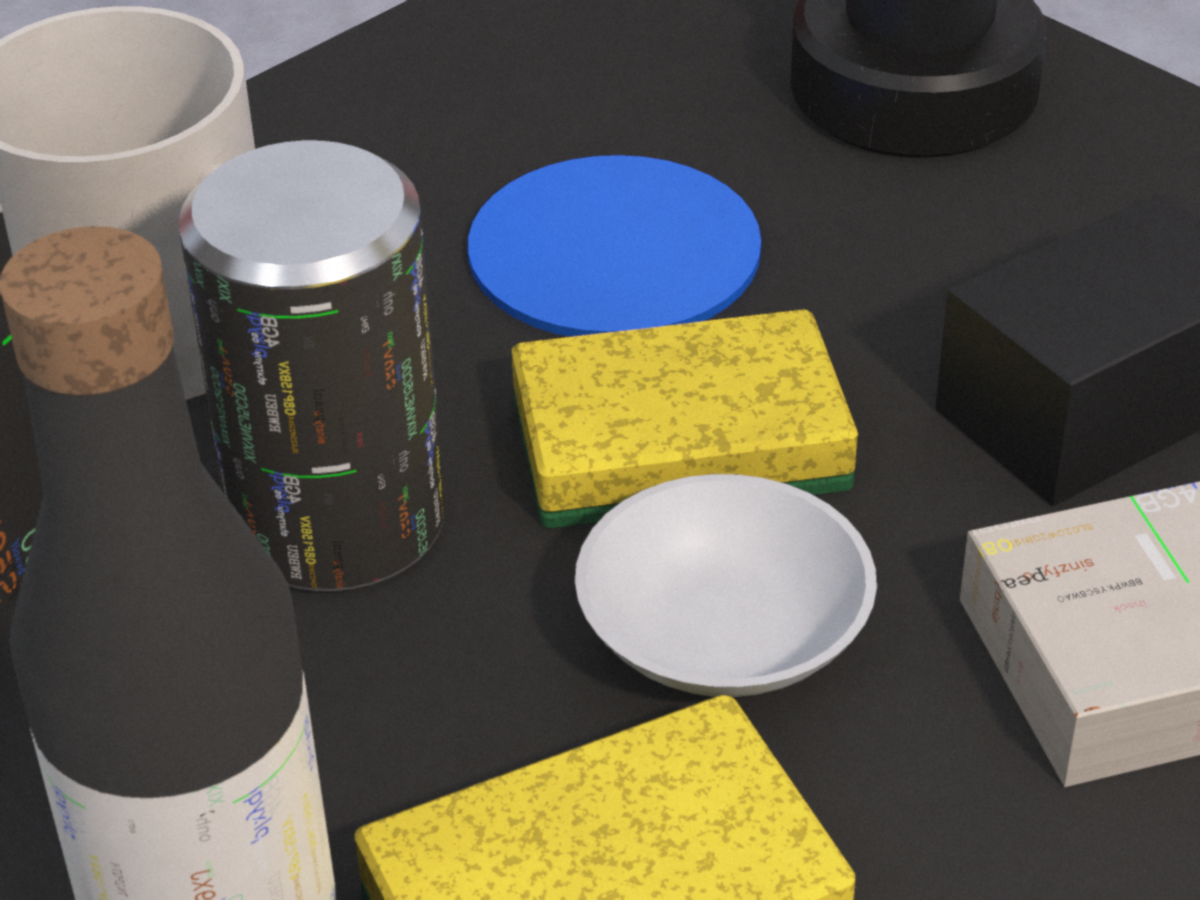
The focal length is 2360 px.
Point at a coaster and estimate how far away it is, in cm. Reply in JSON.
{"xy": [613, 246], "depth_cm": 82.3}
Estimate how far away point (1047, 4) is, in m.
2.446
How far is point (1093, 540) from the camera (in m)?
0.672
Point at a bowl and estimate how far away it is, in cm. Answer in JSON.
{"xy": [725, 583], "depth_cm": 69.8}
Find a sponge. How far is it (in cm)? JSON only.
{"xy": [680, 411], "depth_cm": 72.6}
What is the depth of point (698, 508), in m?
0.704
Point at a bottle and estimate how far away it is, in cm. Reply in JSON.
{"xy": [150, 608], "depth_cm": 47.2}
